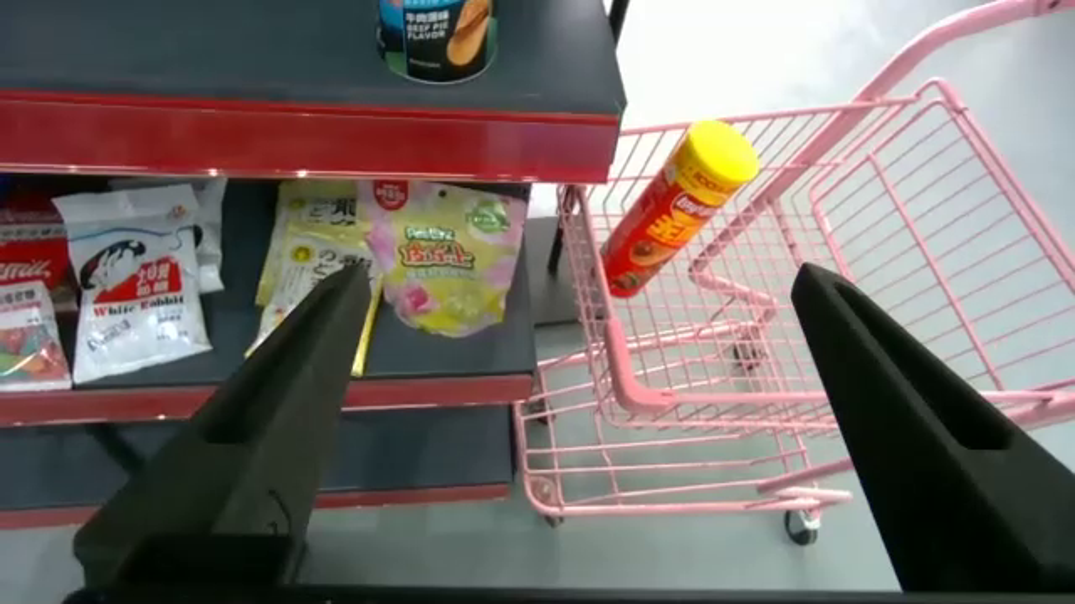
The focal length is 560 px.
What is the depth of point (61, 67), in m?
0.27
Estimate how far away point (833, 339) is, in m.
0.11
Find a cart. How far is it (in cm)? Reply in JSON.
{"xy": [625, 395], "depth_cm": 45.2}
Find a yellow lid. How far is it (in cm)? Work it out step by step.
Location: (719, 155)
Opposite edges: (693, 124), (748, 178)
Size in pixels = sqrt((748 - 693)^2 + (178 - 124)^2) = 77 px
Actual size: about 6.7 cm
Distance = focal length * actual size / size in pixels = 560 * 6.7 / 77 = 48.7 cm
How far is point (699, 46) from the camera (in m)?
1.92
